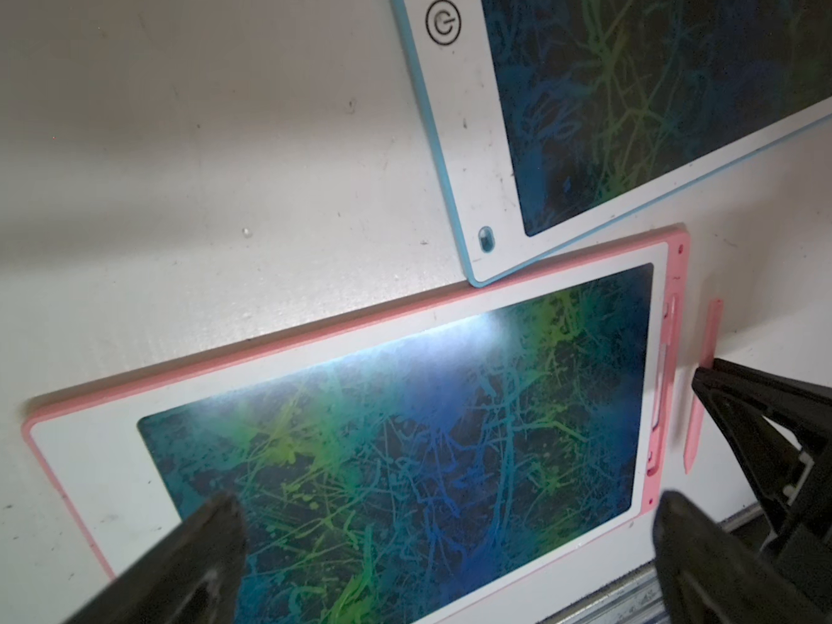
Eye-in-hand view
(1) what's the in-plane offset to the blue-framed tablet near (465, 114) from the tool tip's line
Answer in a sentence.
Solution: The horizontal and vertical correction to target the blue-framed tablet near (465, 114) is 0.3 inches right and 2.6 inches up.
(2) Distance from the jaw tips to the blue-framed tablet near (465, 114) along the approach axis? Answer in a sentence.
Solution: The fingertips would come level with the blue-framed tablet near (465, 114) after a forward move of 4.2 inches.
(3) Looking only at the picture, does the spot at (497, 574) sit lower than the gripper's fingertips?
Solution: Yes.
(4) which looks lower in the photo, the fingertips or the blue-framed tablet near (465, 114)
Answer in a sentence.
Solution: The fingertips are lower in the photo.
